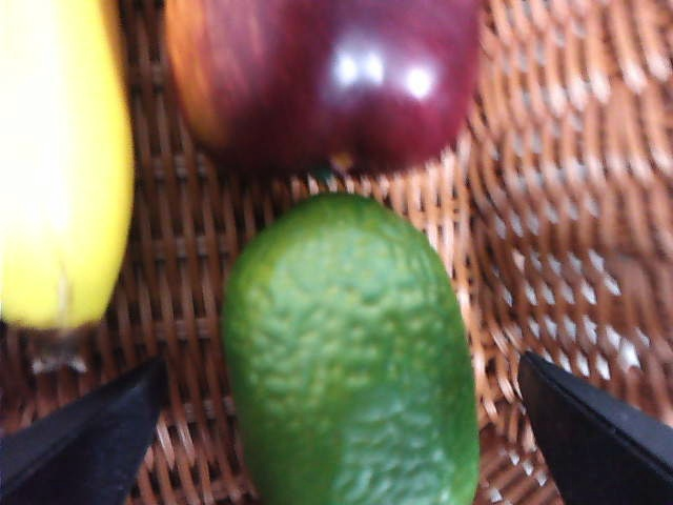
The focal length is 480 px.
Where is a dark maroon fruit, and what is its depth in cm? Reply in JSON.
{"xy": [325, 78], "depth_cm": 8.3}
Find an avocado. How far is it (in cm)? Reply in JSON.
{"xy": [353, 358], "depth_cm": 8.9}
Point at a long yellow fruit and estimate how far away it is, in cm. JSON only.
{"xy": [59, 158], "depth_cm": 8.9}
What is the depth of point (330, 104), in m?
0.085
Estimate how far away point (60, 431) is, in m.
0.086
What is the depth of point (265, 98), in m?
0.089
